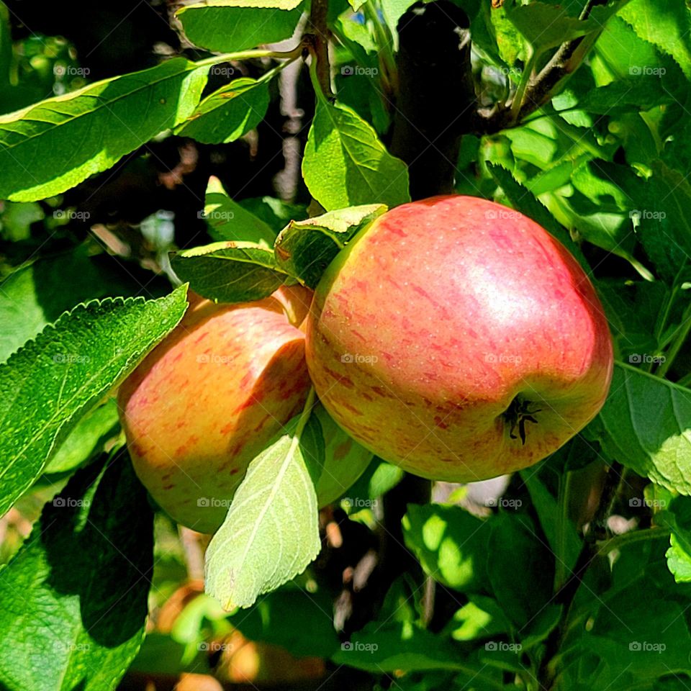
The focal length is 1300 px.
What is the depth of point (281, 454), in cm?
32.0
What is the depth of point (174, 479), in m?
0.344
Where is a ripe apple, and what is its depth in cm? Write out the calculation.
Location: (458, 340)
Endpoints: (313, 301), (609, 381)
Size in pixels = sqrt((609 - 313)**2 + (381 - 301)**2) = 307 px
Actual size ~ 7.1 cm
Depth = focal length * actual size / size in pixels = 1300 * 7.1 / 307 = 30.1 cm
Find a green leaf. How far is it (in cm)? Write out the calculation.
Location: (268, 522)
Endpoints: (230, 608), (311, 424)
Size in pixels = sqrt((311 - 230)**2 + (608 - 424)**2) = 201 px
Actual size ~ 4.7 cm
Depth = focal length * actual size / size in pixels = 1300 * 4.7 / 201 = 30.4 cm
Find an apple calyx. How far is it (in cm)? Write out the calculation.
Location: (520, 416)
Endpoints: (515, 438), (522, 396)
Size in pixels = sqrt((522 - 515)**2 + (438 - 396)**2) = 43 px
Actual size ~ 1.0 cm
Depth = focal length * actual size / size in pixels = 1300 * 1.0 / 43 = 30.2 cm
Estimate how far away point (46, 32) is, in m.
0.419
